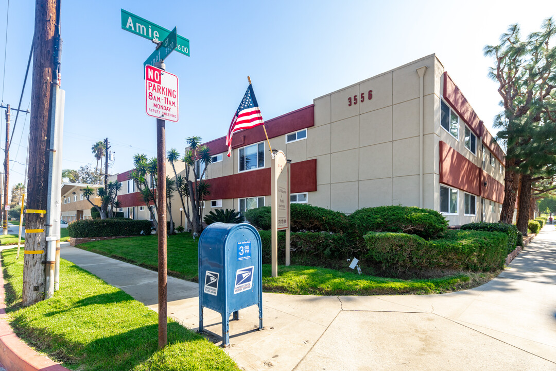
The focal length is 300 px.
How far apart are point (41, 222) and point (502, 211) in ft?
70.3

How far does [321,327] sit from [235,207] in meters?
13.3

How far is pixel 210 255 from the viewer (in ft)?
13.0

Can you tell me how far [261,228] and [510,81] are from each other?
17573 millimetres

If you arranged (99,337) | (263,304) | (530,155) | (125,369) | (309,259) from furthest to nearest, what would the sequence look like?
(530,155)
(309,259)
(263,304)
(99,337)
(125,369)

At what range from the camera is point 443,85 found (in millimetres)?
10656

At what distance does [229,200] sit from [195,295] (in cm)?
1201

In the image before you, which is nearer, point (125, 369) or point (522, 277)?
point (125, 369)

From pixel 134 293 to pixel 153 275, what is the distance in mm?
1882

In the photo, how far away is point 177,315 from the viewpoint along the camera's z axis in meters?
4.83

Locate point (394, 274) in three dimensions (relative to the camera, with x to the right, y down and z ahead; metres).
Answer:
(2.86, 2.20, 7.38)

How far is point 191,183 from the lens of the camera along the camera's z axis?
19.0 meters

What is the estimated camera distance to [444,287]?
6324 mm

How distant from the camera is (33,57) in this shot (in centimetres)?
577

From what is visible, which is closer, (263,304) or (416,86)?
(263,304)

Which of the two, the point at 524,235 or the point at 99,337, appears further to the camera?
the point at 524,235

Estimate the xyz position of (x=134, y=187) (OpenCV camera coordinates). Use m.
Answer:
(-14.21, 0.23, 29.58)

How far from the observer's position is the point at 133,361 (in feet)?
10.7

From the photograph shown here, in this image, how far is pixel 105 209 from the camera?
28031mm

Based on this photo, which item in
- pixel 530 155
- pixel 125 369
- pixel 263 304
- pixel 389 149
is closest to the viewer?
pixel 125 369

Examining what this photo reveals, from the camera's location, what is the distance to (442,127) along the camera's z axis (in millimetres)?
10703

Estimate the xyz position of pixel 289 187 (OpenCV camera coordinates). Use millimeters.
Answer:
(300, 63, 8109)

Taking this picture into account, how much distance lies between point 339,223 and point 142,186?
2251 centimetres
